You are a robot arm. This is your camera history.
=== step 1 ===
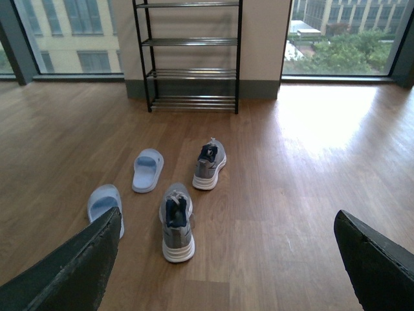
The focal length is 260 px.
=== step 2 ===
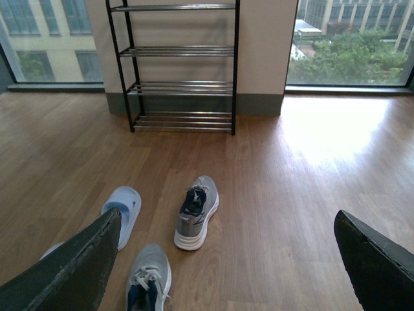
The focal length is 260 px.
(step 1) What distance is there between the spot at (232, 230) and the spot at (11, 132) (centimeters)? I get 125.9cm.
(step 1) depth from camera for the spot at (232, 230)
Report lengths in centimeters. Around 76.3cm.
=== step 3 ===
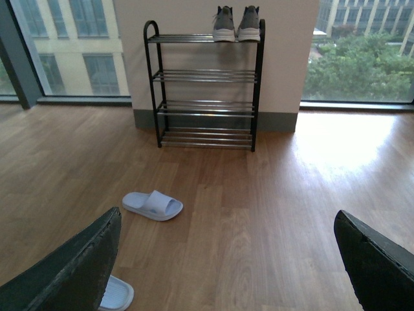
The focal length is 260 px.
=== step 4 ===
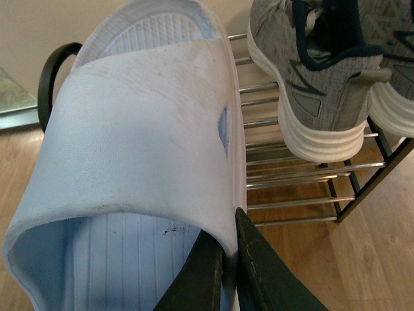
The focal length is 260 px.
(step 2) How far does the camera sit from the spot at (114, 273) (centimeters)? 65.0cm.
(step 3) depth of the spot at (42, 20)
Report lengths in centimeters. Depth: 160.0cm.
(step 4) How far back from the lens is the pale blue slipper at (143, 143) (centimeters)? About 7.9cm from the camera.
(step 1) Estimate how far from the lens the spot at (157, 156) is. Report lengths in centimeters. Roughly 104.1cm from the viewpoint.
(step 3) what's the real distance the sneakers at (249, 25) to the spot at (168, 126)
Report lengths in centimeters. That's roughly 67.5cm.
